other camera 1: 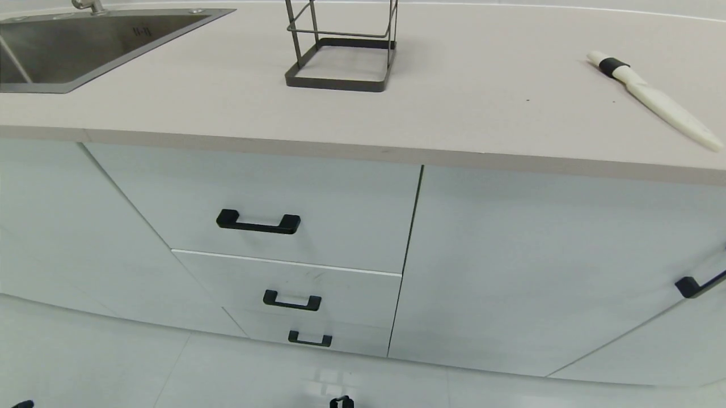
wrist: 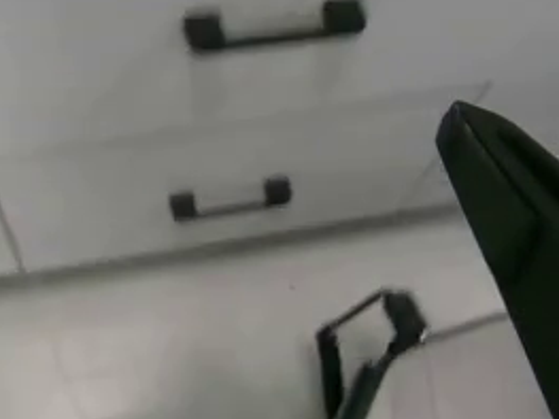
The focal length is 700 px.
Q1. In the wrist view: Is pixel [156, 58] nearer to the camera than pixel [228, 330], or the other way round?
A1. pixel [156, 58]

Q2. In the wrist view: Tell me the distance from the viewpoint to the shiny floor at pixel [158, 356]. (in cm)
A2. 69.6 cm

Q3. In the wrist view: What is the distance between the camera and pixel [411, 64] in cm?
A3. 44.5 cm

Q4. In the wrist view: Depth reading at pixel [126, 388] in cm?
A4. 67.7 cm

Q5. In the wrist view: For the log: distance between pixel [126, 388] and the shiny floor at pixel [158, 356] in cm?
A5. 4.5 cm

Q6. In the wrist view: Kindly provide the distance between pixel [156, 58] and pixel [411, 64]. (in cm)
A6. 16.5 cm

